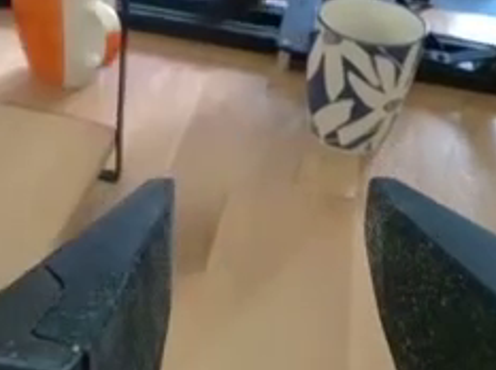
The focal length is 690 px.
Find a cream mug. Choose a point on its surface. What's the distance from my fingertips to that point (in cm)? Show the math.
Where the fingertips would meet: pixel (268, 204), depth ≈ 11.0 cm
Cream mug: pixel (362, 75), depth ≈ 51.2 cm
Forward = object depth - fingertip depth = 51.2 - 11.0 = 40.2 cm
Right of the fingertips ≈ 10.7 cm
Down from the fingertips ≈ -2.5 cm
Straight-line distance = √(forward² + right² + down²) = √(40.2² + 10.7² + (-2.5)²) = 41.7 cm
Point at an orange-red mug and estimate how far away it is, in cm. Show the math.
Pixel: (58, 13)
Edge pixels: (16, 24), (115, 8)
Size in the image = √((115 - 16)² + (24 - 8)²) = 100 px
Physical size ≈ 8.5 cm
Distance from the camera = focal length · physical size / size in the image = 690 · 8.5 / 100 = 58.6 cm
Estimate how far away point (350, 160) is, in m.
0.553
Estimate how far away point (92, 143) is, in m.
0.466
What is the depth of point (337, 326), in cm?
41.5
